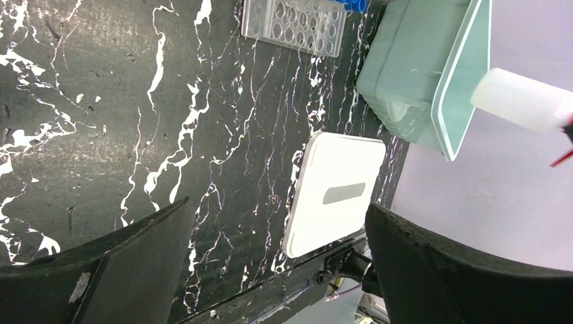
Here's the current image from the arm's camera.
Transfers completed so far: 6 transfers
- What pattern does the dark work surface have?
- It has irregular white veins resembling marble.
- what depth is the surface at (428, 52) at
Give it in centimeters. Tell me briefly.
- Around 41.0 cm.
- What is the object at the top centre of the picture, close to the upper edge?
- It appears to be a clear plastic rack with rows of round openings.
- Which lies at a shorter distance from the camera: the surface at (144, 80) or the white lid near (334, 192)? Tell me briefly.
- The surface at (144, 80), by the look of it.
- If I'm looking through this camera, how far away is the surface at (479, 129)? Give it in centimeters. Tell me briefly.
- 74.8 cm from the camera.
- From where this photo was taken, how far away is the surface at (341, 243)? Give it in centimeters. Tell me briefly.
- 66.9 cm from the camera.
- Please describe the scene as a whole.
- A gripper's dark fingers are seen above a black surface with white veining. A clear rack, a flat white rectangular piece and a pale green open container lie towards the top and right. A white cylindrical object is partly visible at the right edge.
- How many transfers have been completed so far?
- 6 transfers
